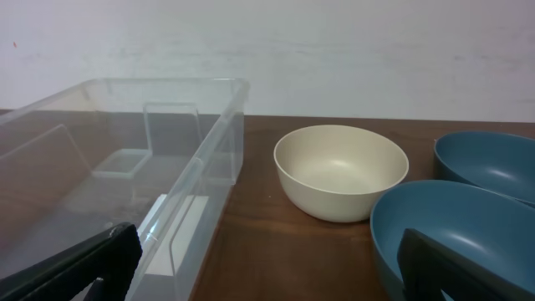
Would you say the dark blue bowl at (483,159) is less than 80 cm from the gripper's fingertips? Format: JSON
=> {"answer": true}
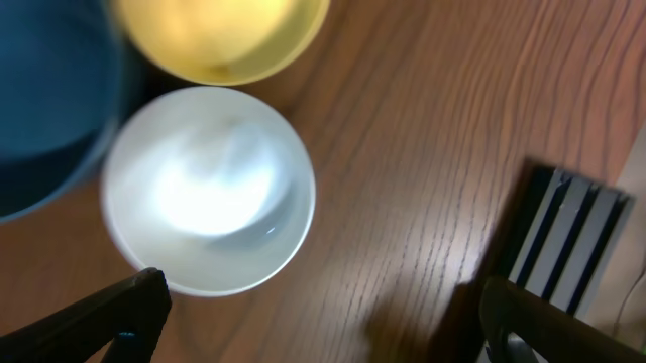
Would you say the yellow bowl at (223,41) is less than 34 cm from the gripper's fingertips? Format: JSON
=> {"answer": true}
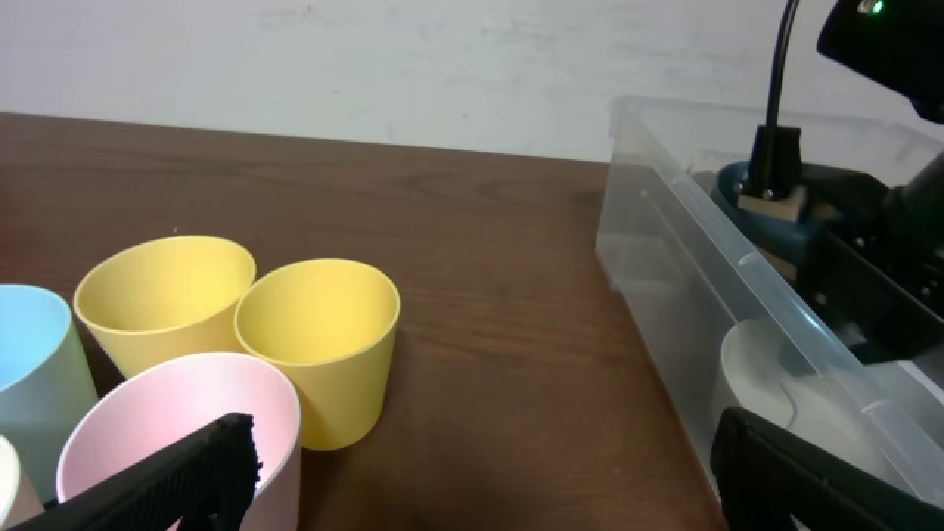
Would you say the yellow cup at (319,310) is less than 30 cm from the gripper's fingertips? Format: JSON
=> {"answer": true}
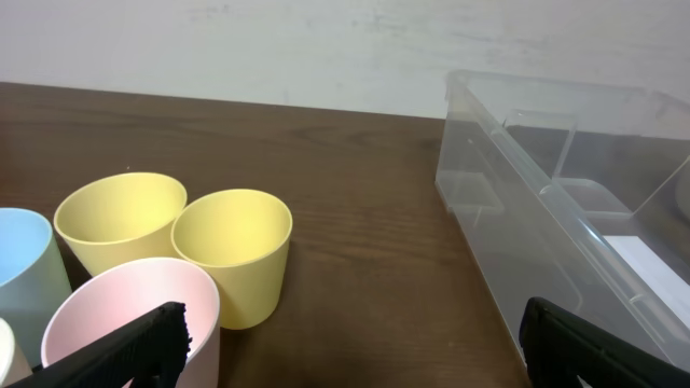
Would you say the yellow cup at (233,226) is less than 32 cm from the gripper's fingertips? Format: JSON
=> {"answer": true}
